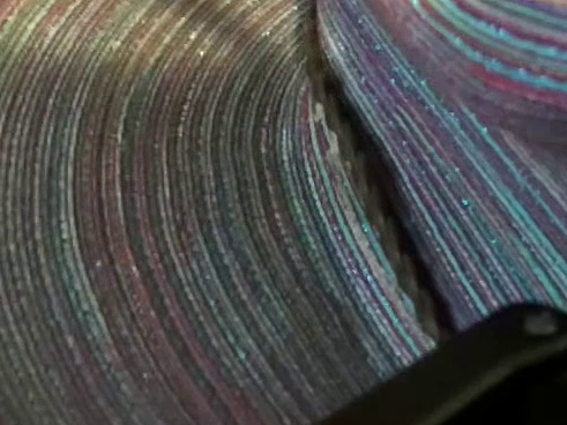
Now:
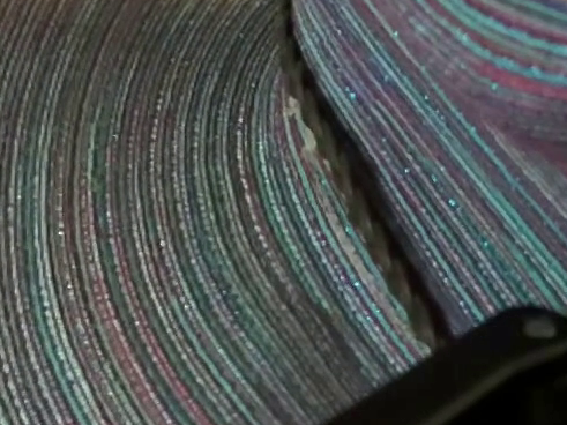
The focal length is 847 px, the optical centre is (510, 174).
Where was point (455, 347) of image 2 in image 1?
on the gripper
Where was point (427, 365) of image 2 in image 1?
on the gripper
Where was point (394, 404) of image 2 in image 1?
on the gripper
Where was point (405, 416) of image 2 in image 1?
on the gripper
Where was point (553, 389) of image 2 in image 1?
on the gripper
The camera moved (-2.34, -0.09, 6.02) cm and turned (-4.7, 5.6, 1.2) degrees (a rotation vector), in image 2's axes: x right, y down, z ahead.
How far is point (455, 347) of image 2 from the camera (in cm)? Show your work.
Match in image 1: it moves with the camera, so can't triangulate
Depth by eye ≈ 11.6 cm
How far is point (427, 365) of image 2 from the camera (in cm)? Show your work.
Match in image 1: it moves with the camera, so can't triangulate
Depth by eye ≈ 11.2 cm
